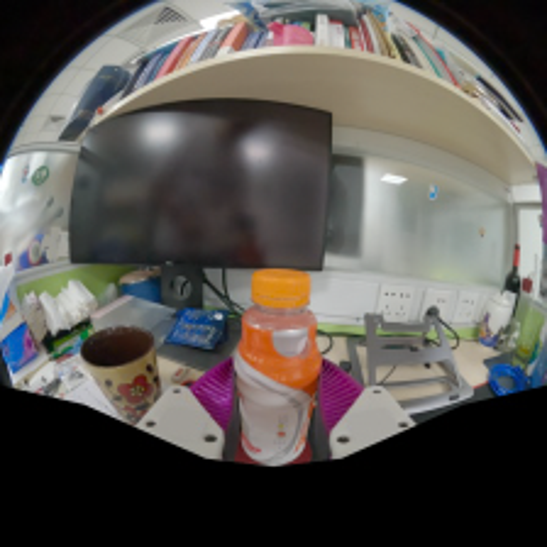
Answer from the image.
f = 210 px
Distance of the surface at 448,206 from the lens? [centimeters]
Roughly 43.6 cm.
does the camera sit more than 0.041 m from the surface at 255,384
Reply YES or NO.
YES.
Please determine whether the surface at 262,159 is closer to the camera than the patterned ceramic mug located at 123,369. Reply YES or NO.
NO.
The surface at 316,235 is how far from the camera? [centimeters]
Roughly 48.0 cm.
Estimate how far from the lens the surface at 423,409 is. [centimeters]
Roughly 24.5 cm.
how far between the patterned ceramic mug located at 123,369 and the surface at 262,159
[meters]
Roughly 0.453 m.
